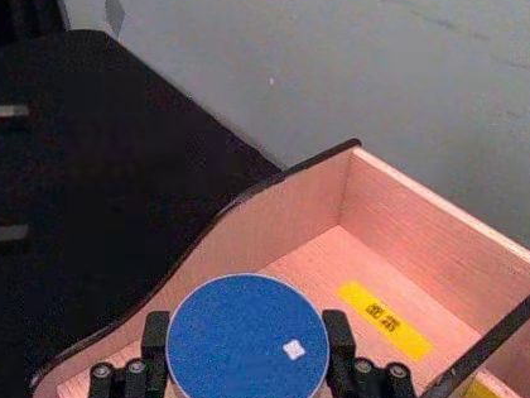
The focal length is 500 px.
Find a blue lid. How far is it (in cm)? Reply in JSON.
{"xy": [245, 348], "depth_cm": 14.0}
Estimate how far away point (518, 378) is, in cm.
22.3
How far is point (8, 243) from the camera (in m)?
0.243
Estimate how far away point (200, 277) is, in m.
0.235
